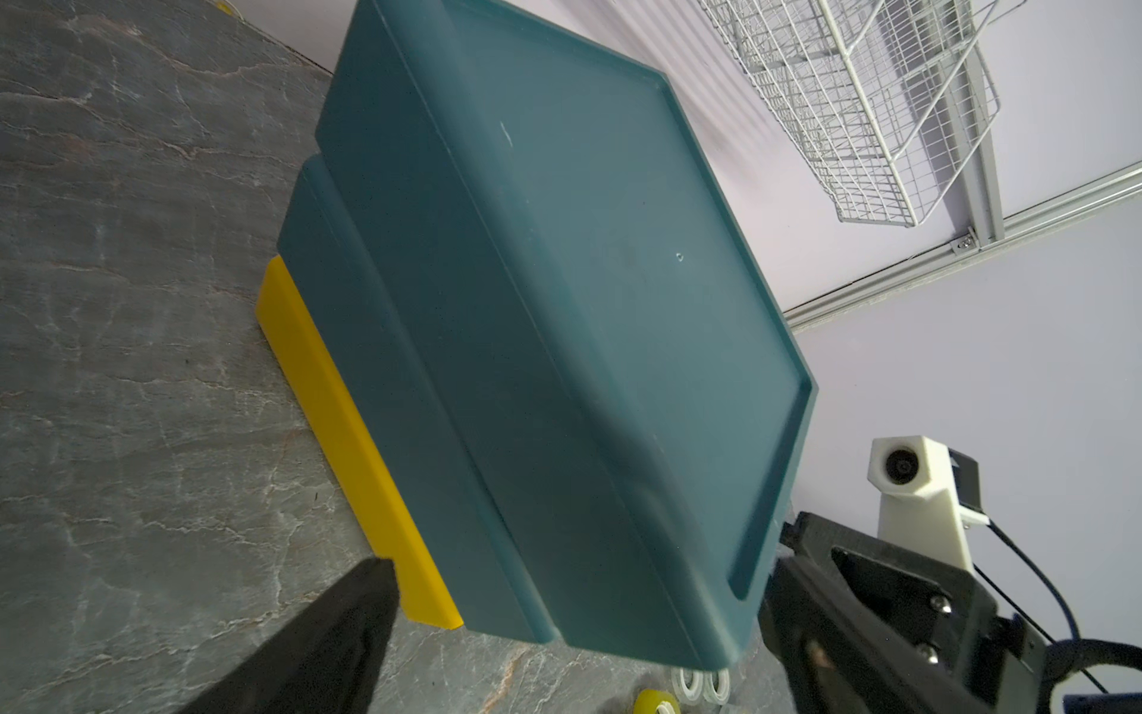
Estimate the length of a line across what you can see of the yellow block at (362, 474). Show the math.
Real size ≈ 19.8 cm
Endpoints: (264, 278), (438, 626)
Size in the image = sqrt((438 - 264)^2 + (626 - 278)^2) = 389 px
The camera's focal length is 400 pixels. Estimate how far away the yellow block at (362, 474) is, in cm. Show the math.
Distance from the camera = focal length * real size / size in the image = 400 * 19.8 / 389 = 20.4 cm
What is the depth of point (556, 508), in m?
0.127
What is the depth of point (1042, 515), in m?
0.552
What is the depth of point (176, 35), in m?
0.275
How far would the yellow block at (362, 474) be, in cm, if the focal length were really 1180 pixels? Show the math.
Distance from the camera = focal length * real size / size in the image = 1180 * 19.8 / 389 = 60.1 cm
